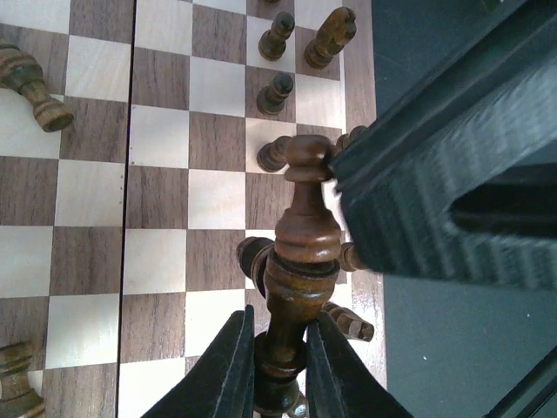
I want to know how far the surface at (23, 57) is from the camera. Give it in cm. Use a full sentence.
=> The surface at (23, 57) lies at roughly 14.2 cm from the camera.
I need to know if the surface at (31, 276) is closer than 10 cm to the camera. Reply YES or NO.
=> NO
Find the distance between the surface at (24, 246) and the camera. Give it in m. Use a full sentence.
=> The depth of the surface at (24, 246) is 0.147 m.
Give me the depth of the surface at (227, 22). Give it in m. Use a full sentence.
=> Relative to the camera, the surface at (227, 22) sits at a depth of 0.189 m.
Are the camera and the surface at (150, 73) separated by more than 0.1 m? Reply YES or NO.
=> YES
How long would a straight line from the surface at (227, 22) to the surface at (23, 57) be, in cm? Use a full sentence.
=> The distance separating the surface at (227, 22) and the surface at (23, 57) is roughly 10.0 cm.
